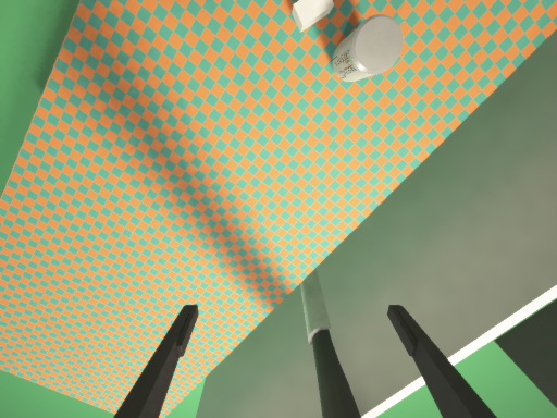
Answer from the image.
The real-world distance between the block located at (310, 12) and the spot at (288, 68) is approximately 8.3 cm.
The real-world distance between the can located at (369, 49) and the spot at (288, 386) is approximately 73.2 cm.
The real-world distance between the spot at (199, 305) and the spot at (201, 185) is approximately 31.6 cm.
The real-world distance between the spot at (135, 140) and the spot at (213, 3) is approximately 27.0 cm.
